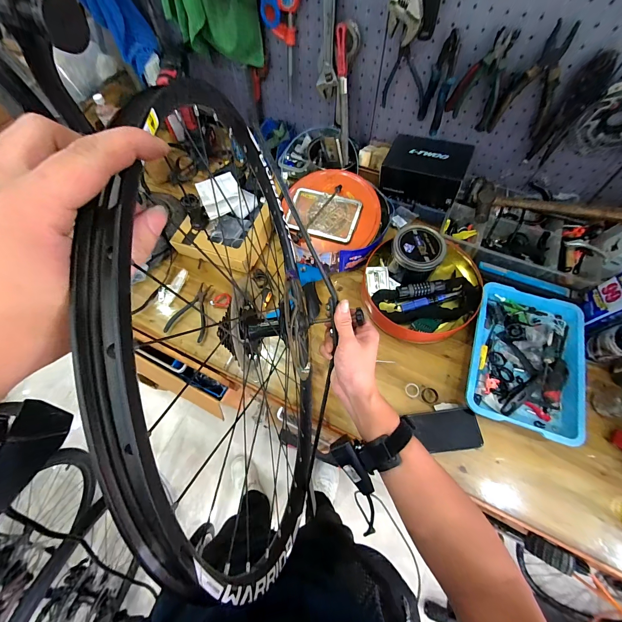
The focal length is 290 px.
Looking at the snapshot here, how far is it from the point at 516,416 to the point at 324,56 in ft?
3.131

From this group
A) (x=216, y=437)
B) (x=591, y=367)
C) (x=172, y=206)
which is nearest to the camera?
(x=591, y=367)

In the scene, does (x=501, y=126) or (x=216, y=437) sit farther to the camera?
(x=216, y=437)

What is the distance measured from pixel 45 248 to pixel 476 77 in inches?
31.94

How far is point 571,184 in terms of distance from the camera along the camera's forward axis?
737 mm

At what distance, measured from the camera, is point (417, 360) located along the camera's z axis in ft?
2.287

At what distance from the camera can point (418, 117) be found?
759 millimetres

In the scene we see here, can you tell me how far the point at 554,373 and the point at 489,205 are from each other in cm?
42.1

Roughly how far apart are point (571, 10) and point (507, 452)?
0.824 metres

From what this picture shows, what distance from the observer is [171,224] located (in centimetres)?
84.6

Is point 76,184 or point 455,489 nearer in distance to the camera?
point 76,184

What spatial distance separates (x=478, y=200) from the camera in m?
0.749

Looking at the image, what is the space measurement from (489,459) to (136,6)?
1.470 metres

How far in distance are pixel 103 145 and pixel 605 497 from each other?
93.6cm

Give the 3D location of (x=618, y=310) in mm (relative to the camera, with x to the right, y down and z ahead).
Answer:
(639, -1, 599)

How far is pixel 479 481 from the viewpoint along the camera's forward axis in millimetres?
586

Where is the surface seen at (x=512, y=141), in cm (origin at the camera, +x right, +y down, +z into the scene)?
(49.6, -41.8, 71.0)

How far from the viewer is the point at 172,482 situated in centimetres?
133.9

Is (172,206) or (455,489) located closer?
(455,489)

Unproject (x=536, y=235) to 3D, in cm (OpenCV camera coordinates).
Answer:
(58.0, -19.5, 74.1)

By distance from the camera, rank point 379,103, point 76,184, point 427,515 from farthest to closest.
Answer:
point 379,103 → point 427,515 → point 76,184

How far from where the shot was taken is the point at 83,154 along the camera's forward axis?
13.6cm

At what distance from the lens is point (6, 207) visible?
0.121 m
